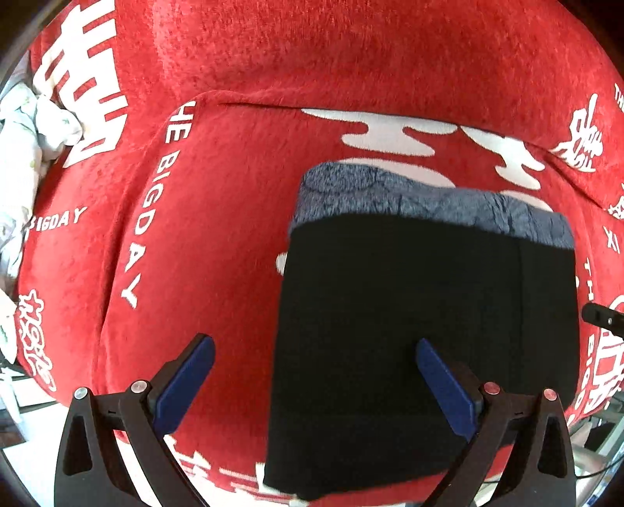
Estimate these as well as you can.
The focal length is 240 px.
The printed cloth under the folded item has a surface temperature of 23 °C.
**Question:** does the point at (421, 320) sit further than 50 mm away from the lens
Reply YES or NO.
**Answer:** YES

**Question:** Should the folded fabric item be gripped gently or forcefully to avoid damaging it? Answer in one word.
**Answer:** Gently

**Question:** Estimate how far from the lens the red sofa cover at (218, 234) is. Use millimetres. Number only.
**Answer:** 202

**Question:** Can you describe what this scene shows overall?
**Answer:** A folded piece of dark fabric with a contrasting band lies on a printed red cloth covered in white lettering and cloud-like shapes. The dark jaws of a gripper with blue pads reach in from the bottom, and some pale fabric is bunched up at the left edge.

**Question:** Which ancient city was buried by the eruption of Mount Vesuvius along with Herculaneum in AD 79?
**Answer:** The city of Pompeii was buried by that eruption.

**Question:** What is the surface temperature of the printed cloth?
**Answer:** 23 °C

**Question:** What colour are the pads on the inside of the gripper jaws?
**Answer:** The pads are blue.

